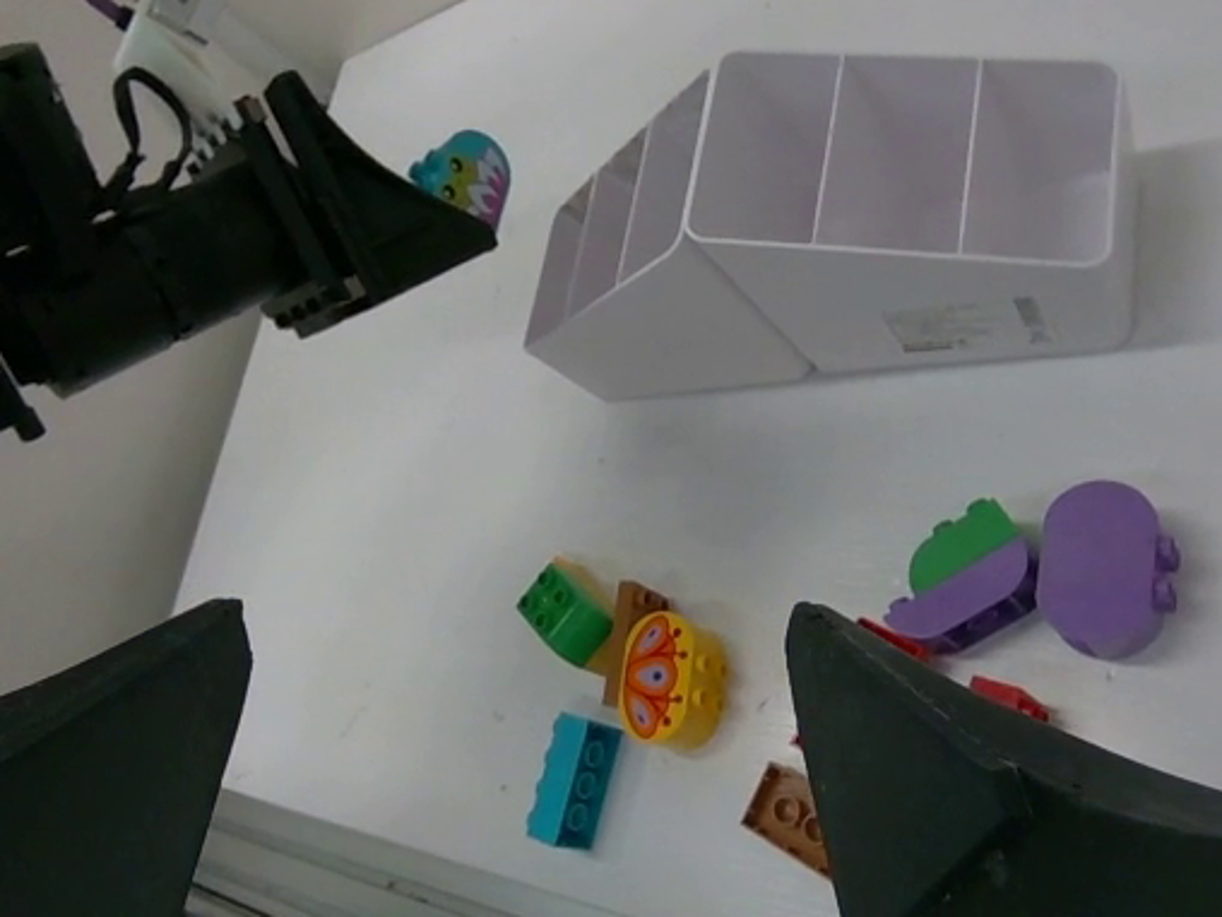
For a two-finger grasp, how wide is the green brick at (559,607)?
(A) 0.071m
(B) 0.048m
B
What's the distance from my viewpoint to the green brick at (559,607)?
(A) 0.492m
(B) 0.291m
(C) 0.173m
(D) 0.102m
A
